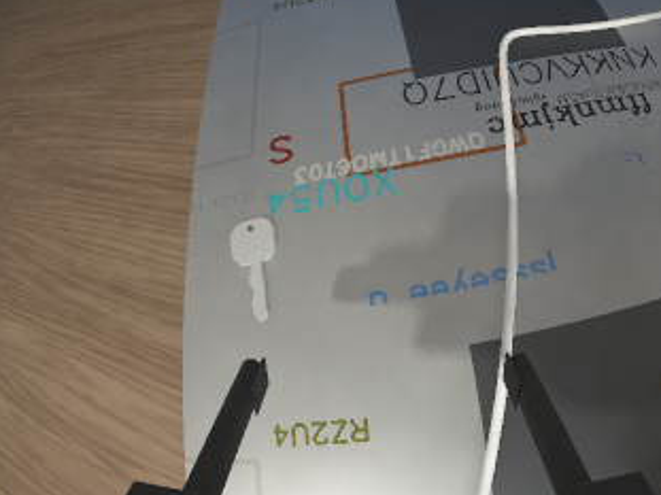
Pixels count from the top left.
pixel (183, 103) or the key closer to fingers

key

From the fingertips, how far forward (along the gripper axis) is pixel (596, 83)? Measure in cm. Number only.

12.2

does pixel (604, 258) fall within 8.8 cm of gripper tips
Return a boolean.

False

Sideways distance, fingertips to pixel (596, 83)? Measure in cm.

right 12.7

